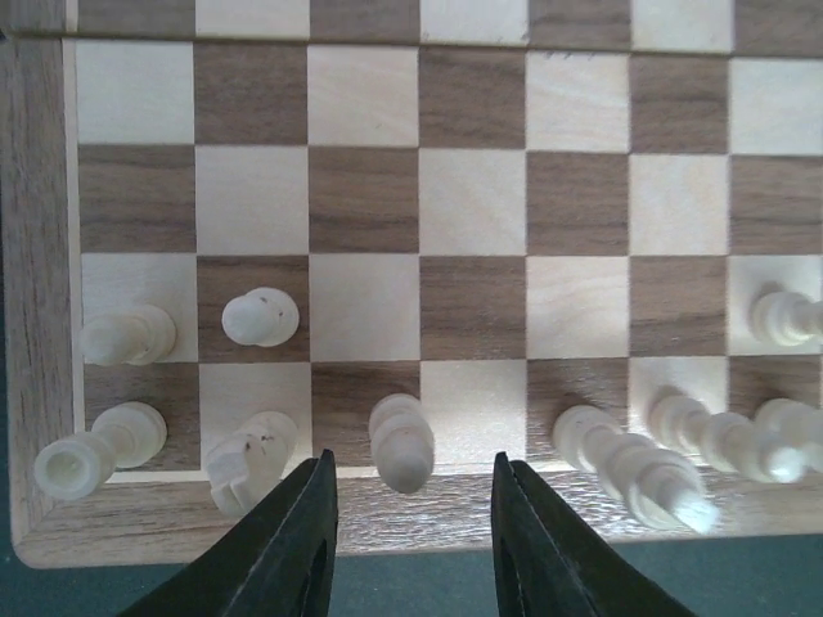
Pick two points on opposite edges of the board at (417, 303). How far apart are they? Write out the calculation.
True span ~ 14.5 cm
Edges: (406, 37), (429, 549)
Span in pixels = sqrt((429 - 406)**2 + (549 - 37)**2) = 513 px
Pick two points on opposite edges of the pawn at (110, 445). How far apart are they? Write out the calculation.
True span ~ 3.2 cm
Edges: (38, 485), (161, 417)
Span in pixels = sqrt((161 - 38)**2 + (485 - 417)**2) = 141 px
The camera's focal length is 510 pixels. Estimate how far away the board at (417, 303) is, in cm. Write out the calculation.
Distance from the camera = focal length * true span / span in pixels = 510 * 14.5 / 513 = 14.4 cm
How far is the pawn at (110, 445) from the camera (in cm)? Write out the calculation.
Distance from the camera = focal length * true span / span in pixels = 510 * 3.2 / 141 = 11.6 cm
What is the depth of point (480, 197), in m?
0.142
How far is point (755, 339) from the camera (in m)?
0.149
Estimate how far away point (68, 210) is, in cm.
13.4
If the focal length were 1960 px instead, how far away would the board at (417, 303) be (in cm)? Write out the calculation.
Distance from the camera = focal length * true span / span in pixels = 1960 * 14.5 / 513 = 55.4 cm
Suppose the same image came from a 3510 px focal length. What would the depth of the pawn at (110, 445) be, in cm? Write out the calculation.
Distance from the camera = focal length * true span / span in pixels = 3510 * 3.2 / 141 = 79.7 cm
